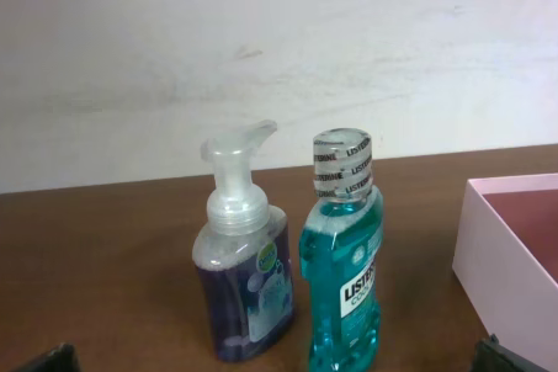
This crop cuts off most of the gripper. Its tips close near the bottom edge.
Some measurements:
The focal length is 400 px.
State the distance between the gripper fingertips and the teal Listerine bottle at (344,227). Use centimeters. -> Roughly 12.6 cm.
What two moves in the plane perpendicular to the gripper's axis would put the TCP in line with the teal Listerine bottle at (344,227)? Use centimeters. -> 3.6 cm to the right, 2.3 cm down.
